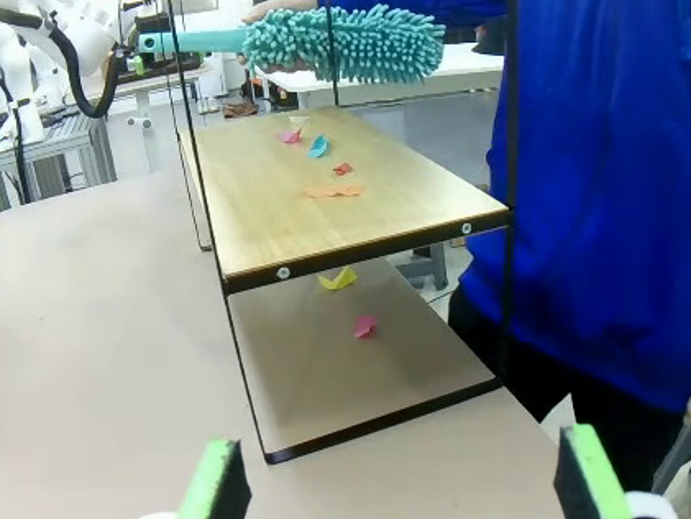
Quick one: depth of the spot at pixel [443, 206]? Around 17 inches.
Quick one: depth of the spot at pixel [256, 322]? I'd estimate 24 inches.
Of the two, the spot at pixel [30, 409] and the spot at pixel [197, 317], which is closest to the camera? Going with the spot at pixel [30, 409].
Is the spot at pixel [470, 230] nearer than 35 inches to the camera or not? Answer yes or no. Yes.
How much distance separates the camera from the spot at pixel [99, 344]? 23 inches, roughly.
